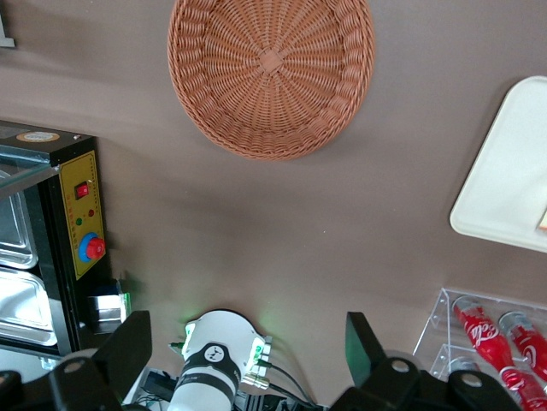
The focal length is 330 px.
end effector lateral offset to the empty basket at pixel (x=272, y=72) (m; use signs: + is right) = 0.009
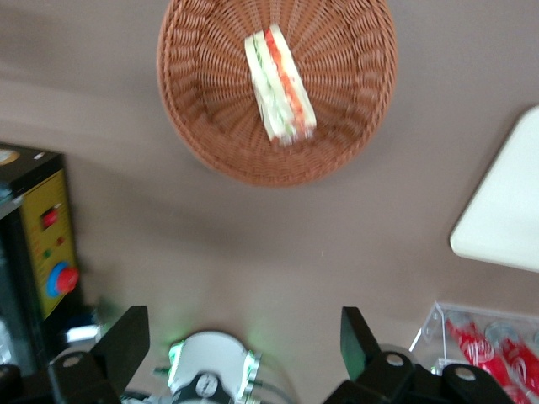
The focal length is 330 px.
end effector lateral offset to the sandwich (m; use signs: + is right) = 0.023
